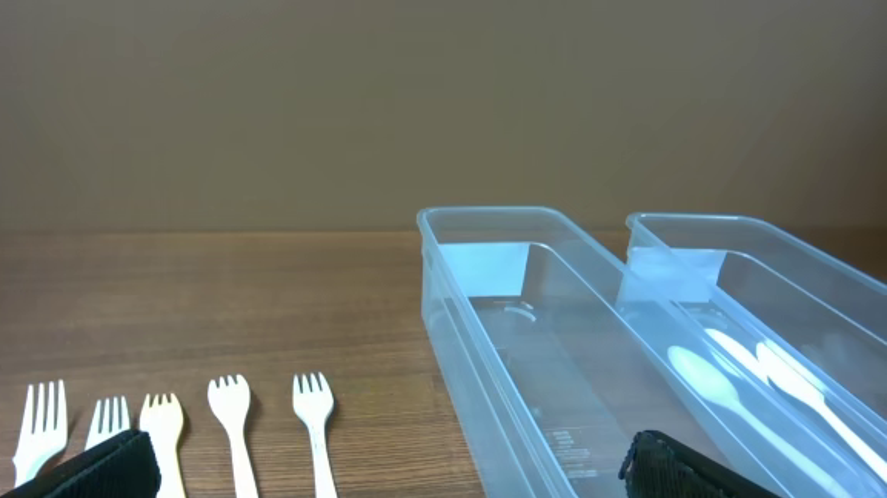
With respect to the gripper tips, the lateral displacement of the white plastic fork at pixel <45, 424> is 0.234 meters to the left.
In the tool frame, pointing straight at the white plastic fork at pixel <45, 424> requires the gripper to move down.
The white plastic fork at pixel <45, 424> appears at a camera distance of 0.329 meters.
